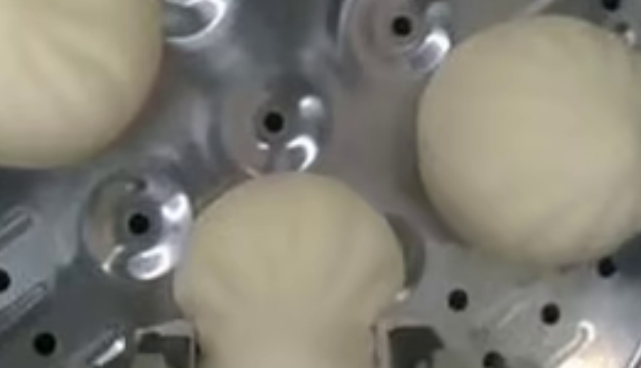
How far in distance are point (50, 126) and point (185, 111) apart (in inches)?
1.99

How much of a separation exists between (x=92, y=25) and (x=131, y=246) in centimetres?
7.2

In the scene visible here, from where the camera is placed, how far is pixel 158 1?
8.89 inches

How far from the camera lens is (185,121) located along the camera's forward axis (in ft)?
0.802

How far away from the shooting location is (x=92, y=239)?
0.784 feet

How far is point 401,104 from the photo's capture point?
0.258m

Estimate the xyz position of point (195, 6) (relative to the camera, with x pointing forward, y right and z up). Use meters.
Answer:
(0.245, -0.039, 0.055)

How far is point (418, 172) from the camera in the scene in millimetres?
261

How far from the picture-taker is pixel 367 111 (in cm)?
25.6

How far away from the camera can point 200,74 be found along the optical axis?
245 millimetres

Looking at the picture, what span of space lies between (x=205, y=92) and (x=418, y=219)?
0.258 feet

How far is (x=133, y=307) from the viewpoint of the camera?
242 millimetres

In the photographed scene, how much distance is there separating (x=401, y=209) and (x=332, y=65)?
50mm

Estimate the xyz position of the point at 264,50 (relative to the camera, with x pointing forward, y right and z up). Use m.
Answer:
(0.250, -0.018, 0.042)

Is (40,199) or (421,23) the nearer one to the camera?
(40,199)

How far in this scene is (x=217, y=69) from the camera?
24.7 cm

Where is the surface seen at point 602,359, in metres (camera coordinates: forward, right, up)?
(0.272, 0.091, -0.057)

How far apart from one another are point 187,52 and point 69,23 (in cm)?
5.2

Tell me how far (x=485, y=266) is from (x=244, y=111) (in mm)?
92
